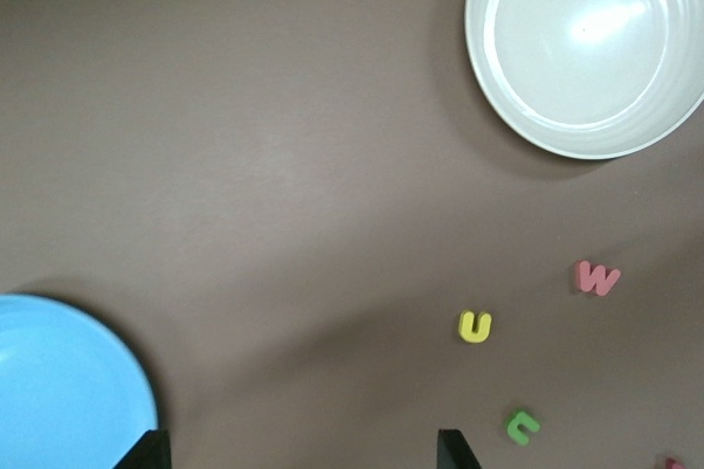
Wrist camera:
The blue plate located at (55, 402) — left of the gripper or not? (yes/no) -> yes
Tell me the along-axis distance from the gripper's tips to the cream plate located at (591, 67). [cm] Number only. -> 20.0
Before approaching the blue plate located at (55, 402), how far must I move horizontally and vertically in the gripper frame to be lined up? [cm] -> 20.6 to the left; 5.8 down
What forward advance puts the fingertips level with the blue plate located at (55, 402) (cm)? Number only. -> 17.9
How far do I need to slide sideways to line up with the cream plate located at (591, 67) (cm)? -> 20.8 to the right
